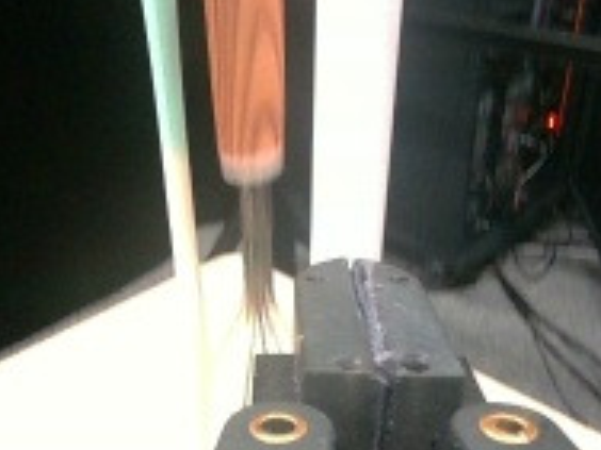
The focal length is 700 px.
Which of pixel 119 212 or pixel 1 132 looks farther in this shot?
pixel 119 212

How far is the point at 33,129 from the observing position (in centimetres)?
133.5

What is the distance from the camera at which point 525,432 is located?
0.227ft

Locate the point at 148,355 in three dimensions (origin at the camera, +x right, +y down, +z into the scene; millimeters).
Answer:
(-135, 116, 605)

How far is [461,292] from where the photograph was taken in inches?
71.43

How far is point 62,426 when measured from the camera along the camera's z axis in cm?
52.7

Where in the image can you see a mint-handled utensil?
[158,84]

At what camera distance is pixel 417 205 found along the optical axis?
1827mm

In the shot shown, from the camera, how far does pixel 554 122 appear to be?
2070 mm

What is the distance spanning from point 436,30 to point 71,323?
3.231ft

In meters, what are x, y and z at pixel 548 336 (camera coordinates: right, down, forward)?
(0.585, 0.266, 1.636)

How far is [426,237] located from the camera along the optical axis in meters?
1.85

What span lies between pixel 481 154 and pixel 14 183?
1.11 metres

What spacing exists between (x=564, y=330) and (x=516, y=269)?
287 mm

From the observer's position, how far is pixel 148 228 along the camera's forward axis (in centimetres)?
164.4

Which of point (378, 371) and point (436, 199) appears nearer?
point (378, 371)

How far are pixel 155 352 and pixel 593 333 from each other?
52.40 inches

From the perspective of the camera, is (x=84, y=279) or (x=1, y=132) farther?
(x=84, y=279)
